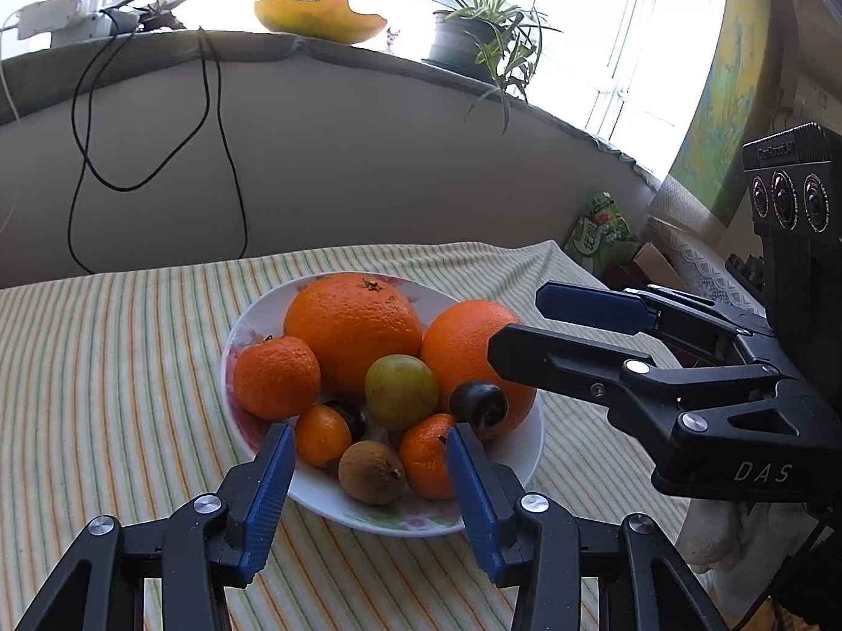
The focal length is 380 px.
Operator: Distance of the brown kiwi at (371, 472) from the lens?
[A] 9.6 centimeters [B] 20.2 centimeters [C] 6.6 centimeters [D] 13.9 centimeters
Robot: [D]
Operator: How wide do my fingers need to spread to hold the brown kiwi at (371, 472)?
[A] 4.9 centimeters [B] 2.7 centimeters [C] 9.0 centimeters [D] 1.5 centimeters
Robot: [B]
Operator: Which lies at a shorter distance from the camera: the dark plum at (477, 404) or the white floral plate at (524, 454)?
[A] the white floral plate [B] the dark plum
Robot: [B]
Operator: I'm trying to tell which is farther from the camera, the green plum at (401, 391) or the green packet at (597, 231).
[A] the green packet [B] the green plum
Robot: [A]
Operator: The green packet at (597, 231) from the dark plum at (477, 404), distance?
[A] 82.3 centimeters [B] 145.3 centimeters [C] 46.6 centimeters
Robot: [A]
